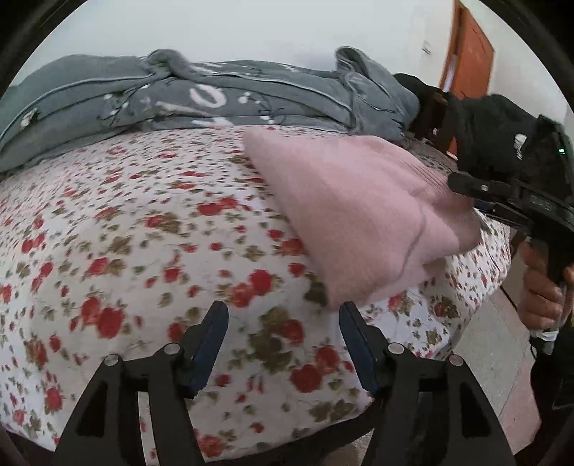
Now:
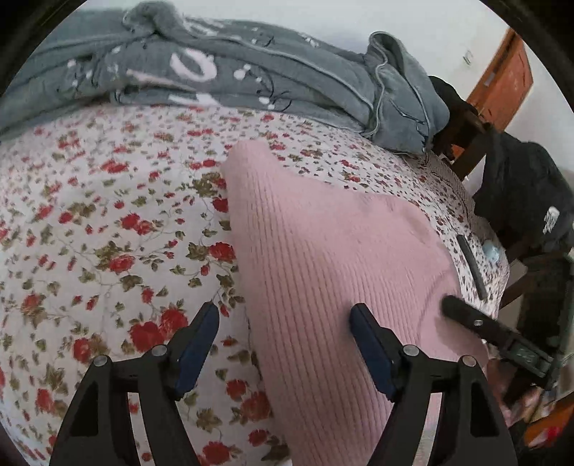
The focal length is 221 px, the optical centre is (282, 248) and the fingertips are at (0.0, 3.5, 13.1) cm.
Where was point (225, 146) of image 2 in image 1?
[244, 143]
